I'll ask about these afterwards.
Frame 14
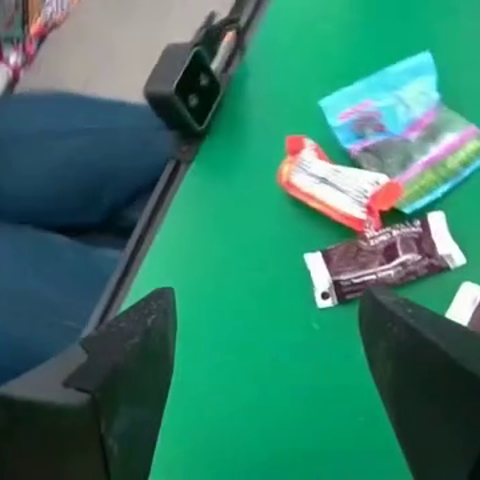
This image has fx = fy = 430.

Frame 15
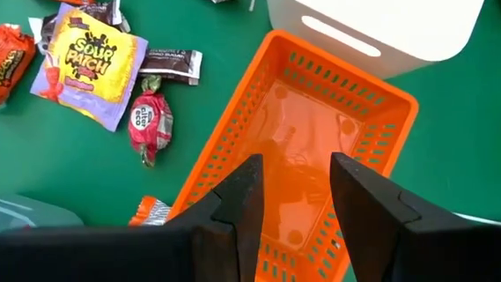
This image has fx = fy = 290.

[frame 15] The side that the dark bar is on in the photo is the left.
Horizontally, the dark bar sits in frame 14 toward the right.
